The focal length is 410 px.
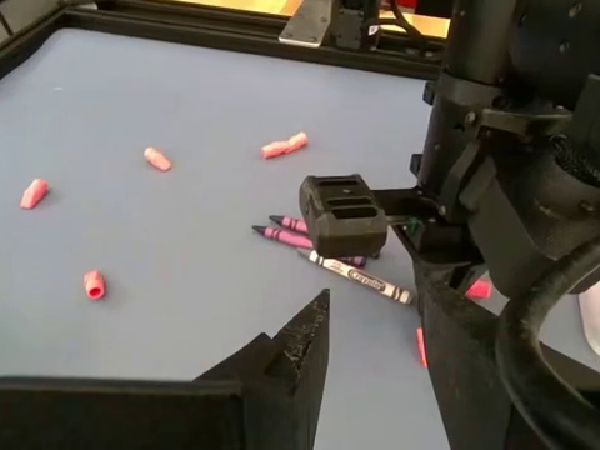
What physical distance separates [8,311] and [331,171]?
26.2 cm

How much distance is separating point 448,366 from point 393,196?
0.14 meters

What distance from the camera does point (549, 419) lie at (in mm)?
48

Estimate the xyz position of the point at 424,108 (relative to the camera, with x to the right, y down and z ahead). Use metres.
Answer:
(0.135, -0.126, 0.430)

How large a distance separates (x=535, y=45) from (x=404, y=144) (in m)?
0.27

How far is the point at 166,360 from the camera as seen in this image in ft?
0.84

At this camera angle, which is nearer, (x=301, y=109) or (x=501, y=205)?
(x=501, y=205)

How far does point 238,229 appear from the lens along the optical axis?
1.064 feet

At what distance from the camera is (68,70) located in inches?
18.47

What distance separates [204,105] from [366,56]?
194 mm

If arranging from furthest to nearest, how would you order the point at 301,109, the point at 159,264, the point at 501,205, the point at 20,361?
the point at 301,109, the point at 159,264, the point at 20,361, the point at 501,205

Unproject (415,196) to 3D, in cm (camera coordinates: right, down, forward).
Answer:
(6.1, -1.5, 20.9)

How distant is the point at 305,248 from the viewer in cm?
30.9

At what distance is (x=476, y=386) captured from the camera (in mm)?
68

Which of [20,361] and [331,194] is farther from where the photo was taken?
[20,361]

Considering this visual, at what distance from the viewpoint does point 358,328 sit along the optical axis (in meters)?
0.27

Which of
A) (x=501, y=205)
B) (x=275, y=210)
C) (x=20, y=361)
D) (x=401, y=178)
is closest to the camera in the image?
(x=501, y=205)

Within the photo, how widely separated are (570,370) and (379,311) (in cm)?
22.4

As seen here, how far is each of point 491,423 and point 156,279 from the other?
268 mm

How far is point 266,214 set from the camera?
13.18 inches

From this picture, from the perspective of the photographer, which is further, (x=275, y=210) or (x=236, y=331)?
(x=275, y=210)

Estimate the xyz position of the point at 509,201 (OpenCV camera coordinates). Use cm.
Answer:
(8.1, -0.9, 15.1)

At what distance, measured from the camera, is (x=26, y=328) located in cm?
27.2
